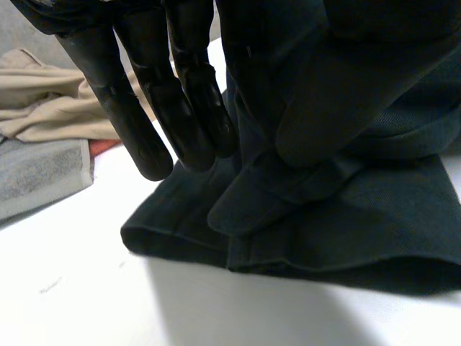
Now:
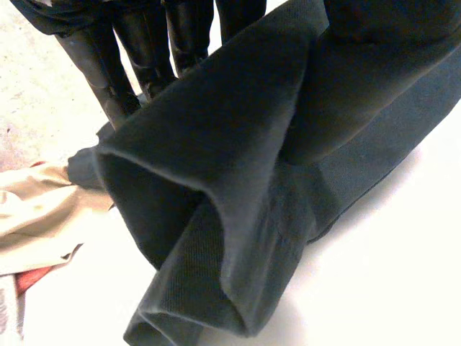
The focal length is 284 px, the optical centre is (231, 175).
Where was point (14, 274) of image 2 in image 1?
[87, 139]
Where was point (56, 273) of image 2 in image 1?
[118, 146]
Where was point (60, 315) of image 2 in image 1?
[121, 170]
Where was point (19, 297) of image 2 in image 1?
[90, 158]
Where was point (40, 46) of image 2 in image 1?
out of view
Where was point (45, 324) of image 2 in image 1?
[108, 173]
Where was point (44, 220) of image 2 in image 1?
hidden
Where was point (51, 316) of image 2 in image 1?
[113, 170]
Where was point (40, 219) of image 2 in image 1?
hidden
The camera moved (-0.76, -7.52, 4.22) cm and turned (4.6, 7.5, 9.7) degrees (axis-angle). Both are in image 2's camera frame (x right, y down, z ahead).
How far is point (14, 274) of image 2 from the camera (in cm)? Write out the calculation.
Same point in image 1: (87, 139)
Lens distortion: small
Corrected for the turn = (87, 139) rotated by (-4.6, -7.5, -9.7) degrees = (35, 190)
Shift in y = 190 - 274 = -84 px
Pixels from centre = 190 - 175 = 15 px
Depth = (focal length * move down - pixels from centre * move ahead) / shift = (284 * (-7.52) - 15 * 4.22) / (-84) = (-2135.68 - 63.3) / (-84) = -2198.98 / (-84) = 26.2 cm
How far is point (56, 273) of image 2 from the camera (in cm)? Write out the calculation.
Same point in image 1: (118, 146)
Lens distortion: small
Corrected for the turn = (118, 146) rotated by (-4.6, -7.5, -9.7) degrees = (71, 192)
Shift in y = 192 - 273 = -81 px
Pixels from centre = 192 - 175 = 17 px
Depth = (focal length * move down - pixels from centre * move ahead) / shift = (284 * (-7.52) - 17 * 4.22) / (-81) = (-2135.68 - 71.74) / (-81) = -2207.42 / (-81) = 27.3 cm
